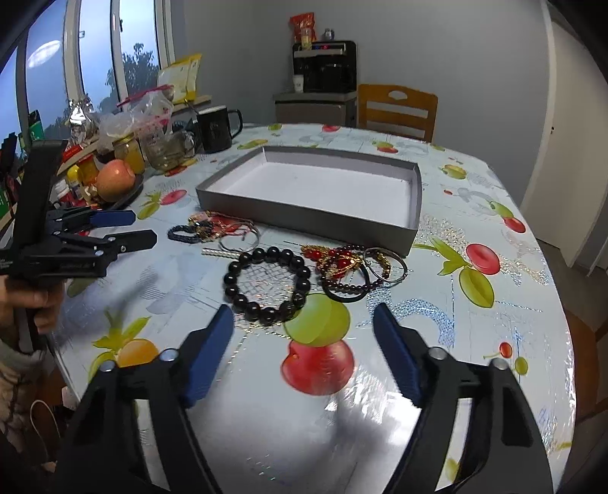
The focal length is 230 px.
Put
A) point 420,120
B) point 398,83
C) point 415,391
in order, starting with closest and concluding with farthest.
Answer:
point 415,391, point 420,120, point 398,83

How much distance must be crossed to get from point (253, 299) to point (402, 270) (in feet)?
0.484

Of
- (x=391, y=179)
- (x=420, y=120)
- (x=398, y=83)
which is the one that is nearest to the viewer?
(x=391, y=179)

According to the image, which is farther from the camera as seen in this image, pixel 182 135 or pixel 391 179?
pixel 182 135

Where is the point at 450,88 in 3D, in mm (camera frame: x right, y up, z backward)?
(855, 921, -894)

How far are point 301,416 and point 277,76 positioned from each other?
5.745 feet

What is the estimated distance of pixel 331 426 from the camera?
12.1cm

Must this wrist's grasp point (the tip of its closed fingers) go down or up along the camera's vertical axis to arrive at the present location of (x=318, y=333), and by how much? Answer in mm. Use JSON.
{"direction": "down", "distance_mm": 30}

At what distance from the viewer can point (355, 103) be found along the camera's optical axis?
116.5 centimetres

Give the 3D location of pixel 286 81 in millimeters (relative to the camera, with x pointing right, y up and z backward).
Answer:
(-99, 1140, -1295)

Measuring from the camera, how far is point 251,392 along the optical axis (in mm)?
142

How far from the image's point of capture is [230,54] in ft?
3.314

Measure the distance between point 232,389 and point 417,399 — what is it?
13.2cm

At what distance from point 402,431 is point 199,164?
1.931 feet

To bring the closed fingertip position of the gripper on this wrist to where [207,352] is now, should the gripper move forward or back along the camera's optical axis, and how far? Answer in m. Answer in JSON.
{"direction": "back", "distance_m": 0.047}

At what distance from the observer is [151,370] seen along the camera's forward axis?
0.205ft

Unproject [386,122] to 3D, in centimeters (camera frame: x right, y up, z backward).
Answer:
(44.2, 65.9, -102.6)

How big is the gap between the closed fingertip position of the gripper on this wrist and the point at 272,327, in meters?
0.065

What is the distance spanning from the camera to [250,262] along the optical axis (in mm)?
233

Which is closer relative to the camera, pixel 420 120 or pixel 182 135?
pixel 182 135

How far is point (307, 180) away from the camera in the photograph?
0.368 m

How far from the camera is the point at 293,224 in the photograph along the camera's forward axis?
0.268 m

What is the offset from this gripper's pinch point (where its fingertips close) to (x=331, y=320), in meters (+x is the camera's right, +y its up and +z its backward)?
(0.023, -0.022, -0.056)

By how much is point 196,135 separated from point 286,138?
0.244 m

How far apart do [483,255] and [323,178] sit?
267 millimetres

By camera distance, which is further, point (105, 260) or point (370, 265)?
point (370, 265)

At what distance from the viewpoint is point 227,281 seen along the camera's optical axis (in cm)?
21.0
